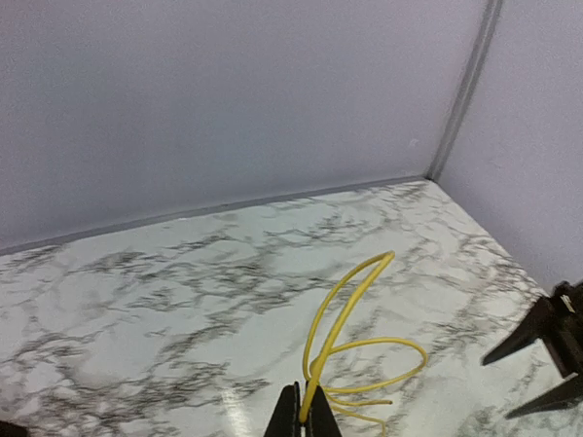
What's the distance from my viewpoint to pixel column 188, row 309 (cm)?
41.5 cm
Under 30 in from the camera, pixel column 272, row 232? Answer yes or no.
yes
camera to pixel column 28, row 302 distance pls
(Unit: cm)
36.8 cm
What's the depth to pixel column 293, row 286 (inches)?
18.5 in
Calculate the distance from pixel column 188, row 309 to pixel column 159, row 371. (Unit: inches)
3.8 in
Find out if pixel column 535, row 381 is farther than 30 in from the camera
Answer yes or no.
no
